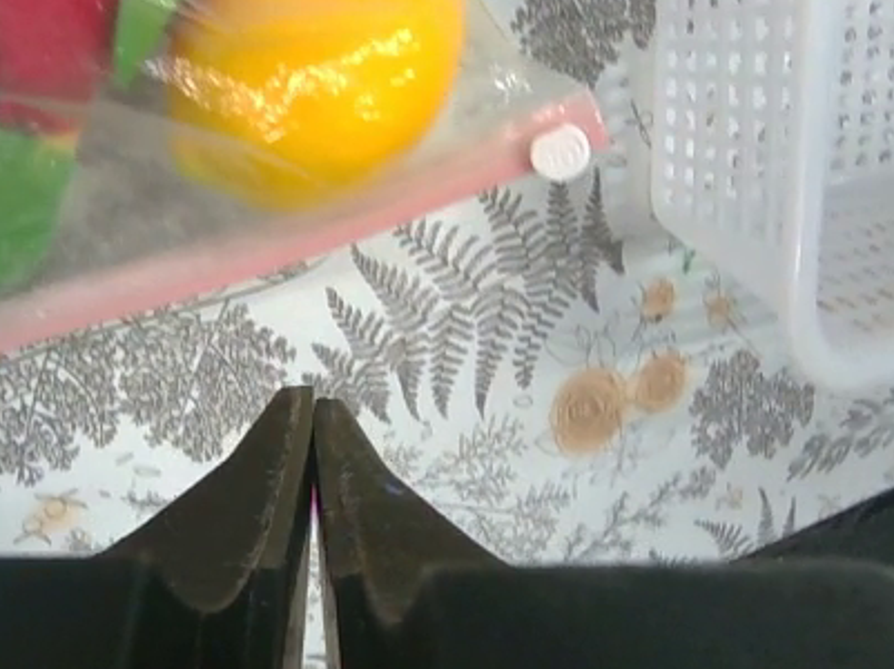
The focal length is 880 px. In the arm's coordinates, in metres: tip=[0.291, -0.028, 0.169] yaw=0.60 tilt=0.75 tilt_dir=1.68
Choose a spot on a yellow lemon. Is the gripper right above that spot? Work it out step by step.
Yellow lemon: at (315, 61)
Going straight down, the gripper lands at: (151, 286)
Gap right in the image ≈ 0.027 m
Gap up in the image ≈ 0.062 m
Image right, in the arm's axes = (cos(yaw), sin(yaw)) = (cos(0.60), sin(0.60)) = (0.825, 0.565)
Image up, in the arm's axes = (-sin(yaw), cos(yaw)) = (-0.565, 0.825)
Move = gap right · image right + gap up · image up = 0.027 · (0.825, 0.565) + 0.062 · (-0.565, 0.825) = (-0.013, 0.066) m
Goal = tip + move = (0.291, -0.028) + (-0.013, 0.066) = (0.278, 0.038) m
Distance to move = √((-0.013)² + 0.066²) = 0.067 m
Lined up (within 0.02 m)? 0.067 ≥ 0.02, so no
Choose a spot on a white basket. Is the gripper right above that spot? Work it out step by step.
White basket: at (854, 94)
Going straight down, the gripper lands at: (151, 286)
Gap right in the image ≈ 0.329 m
Gap up in the image ≈ 0.060 m
Image right, in the arm's axes = (cos(yaw), sin(yaw)) = (cos(0.60), sin(0.60)) = (0.825, 0.565)
Image up, in the arm's axes = (-sin(yaw), cos(yaw)) = (-0.565, 0.825)
Move = gap right · image right + gap up · image up = 0.329 · (0.825, 0.565) + 0.060 · (-0.565, 0.825) = (0.238, 0.235) m
Goal = tip + move = (0.291, -0.028) + (0.238, 0.235) = (0.529, 0.207) m
Distance to move = √(0.238² + 0.235²) = 0.334 m
Lined up (within 0.02 m)? 0.334 ≥ 0.02, so no
